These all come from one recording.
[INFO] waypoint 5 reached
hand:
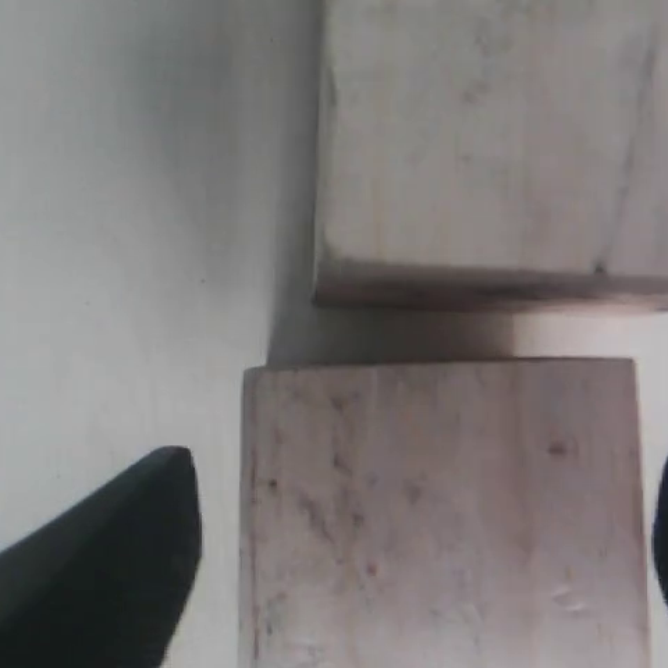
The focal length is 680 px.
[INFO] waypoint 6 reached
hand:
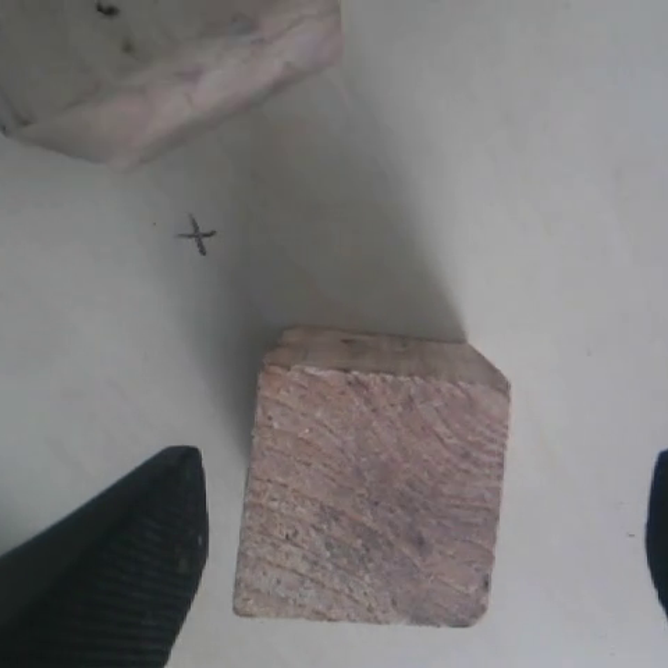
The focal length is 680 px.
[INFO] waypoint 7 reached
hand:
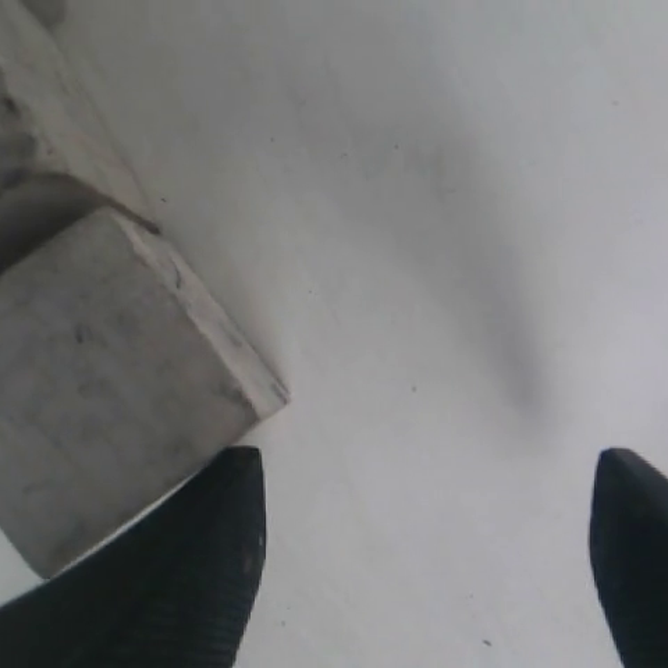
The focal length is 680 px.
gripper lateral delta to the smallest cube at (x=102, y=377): left: 4 centimeters
